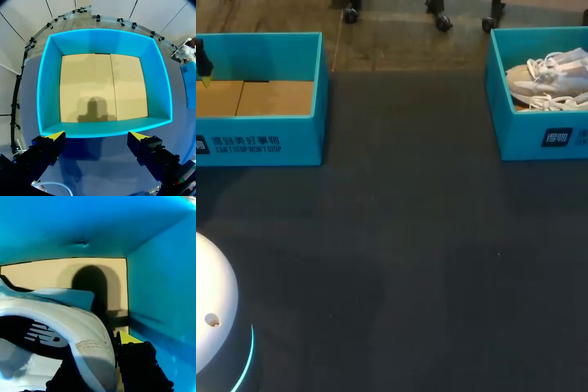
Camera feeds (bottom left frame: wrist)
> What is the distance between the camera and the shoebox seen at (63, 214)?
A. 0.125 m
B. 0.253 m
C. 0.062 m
C
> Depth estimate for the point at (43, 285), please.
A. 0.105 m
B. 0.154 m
B
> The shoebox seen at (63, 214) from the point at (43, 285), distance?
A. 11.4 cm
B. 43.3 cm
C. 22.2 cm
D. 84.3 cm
A
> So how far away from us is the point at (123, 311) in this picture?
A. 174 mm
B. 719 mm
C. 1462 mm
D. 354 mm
A
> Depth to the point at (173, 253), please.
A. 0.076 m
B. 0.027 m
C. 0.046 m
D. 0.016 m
A
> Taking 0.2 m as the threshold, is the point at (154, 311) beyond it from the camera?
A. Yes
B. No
B
